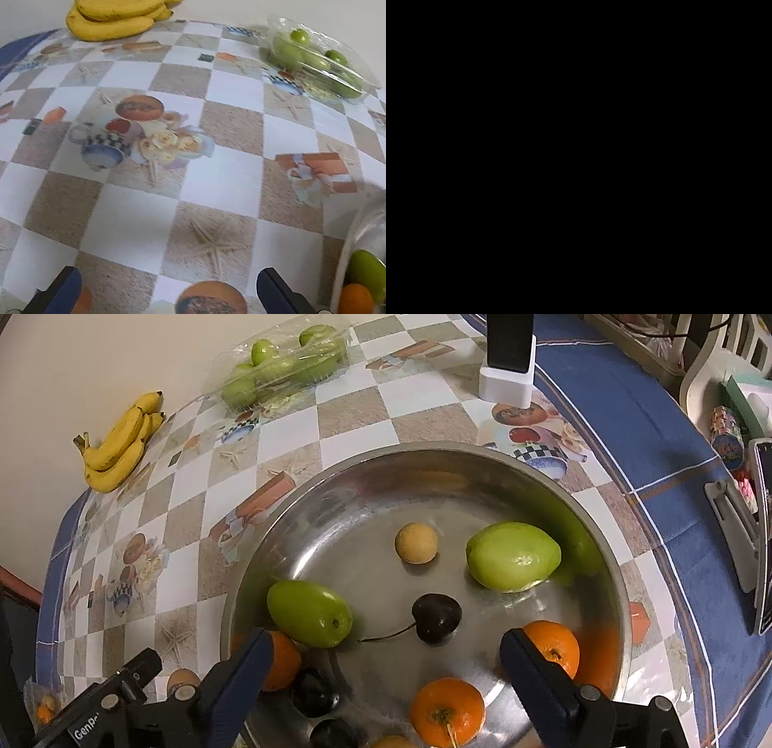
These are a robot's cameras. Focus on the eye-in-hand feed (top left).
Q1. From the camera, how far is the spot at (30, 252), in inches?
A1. 5.4 inches

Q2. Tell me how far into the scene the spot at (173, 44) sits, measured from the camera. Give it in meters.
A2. 0.324 meters

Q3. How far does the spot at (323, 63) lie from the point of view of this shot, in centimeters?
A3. 26.1 centimeters

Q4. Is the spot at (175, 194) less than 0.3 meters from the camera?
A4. Yes

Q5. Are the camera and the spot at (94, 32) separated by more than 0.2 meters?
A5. Yes

